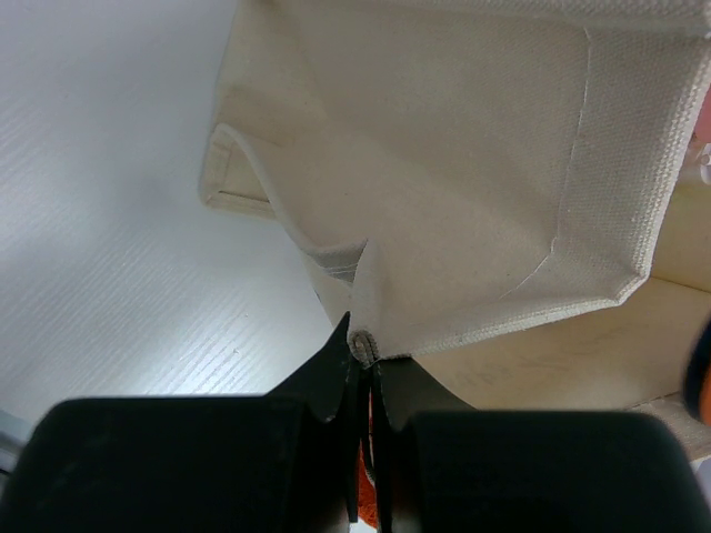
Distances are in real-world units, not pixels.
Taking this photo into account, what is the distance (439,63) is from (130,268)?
0.207 meters

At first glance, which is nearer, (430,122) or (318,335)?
(430,122)

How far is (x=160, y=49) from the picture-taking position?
0.236m

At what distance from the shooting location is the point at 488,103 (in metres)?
0.123

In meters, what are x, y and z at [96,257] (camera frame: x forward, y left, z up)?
(0.242, 0.149, 0.006)

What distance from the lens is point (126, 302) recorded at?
0.254 meters

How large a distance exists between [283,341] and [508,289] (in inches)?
8.47

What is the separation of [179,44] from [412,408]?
0.808ft

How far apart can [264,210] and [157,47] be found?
108mm

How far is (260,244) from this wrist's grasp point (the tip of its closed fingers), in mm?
155

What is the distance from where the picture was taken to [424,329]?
4.09 inches

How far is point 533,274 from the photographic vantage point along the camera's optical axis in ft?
0.391

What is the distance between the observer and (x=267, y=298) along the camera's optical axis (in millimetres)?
295

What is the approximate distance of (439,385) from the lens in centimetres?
8.9

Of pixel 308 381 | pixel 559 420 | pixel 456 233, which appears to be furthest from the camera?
pixel 456 233

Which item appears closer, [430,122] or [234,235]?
[430,122]

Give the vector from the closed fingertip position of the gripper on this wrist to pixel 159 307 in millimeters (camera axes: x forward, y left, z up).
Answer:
(114, 124, -5)

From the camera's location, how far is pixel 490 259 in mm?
128

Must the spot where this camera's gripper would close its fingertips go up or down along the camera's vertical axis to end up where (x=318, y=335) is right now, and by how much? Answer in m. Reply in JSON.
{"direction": "down", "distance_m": 0.031}

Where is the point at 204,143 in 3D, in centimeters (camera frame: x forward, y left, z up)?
(25.6, 9.3, 7.3)

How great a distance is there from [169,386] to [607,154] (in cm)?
27.3

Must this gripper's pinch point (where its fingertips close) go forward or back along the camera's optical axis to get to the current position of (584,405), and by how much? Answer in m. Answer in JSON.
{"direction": "forward", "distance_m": 0.052}

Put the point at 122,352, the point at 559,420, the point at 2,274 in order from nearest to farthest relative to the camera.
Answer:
1. the point at 559,420
2. the point at 2,274
3. the point at 122,352

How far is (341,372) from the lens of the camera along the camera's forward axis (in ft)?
0.315

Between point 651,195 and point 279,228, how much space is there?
22.8 cm

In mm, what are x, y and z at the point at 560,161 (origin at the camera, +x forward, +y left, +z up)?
(109, -50, 27)

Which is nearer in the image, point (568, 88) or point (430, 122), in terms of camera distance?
point (568, 88)
